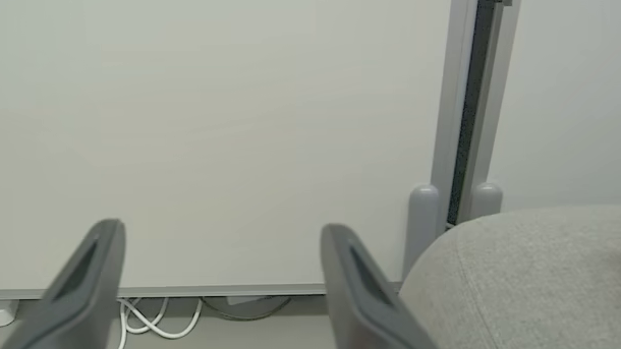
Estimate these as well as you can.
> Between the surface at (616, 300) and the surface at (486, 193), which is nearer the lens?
The surface at (616, 300) is closer to the camera.
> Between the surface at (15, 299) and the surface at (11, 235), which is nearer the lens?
The surface at (11, 235) is closer to the camera.
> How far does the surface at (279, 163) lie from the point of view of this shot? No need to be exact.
Close to 68cm.
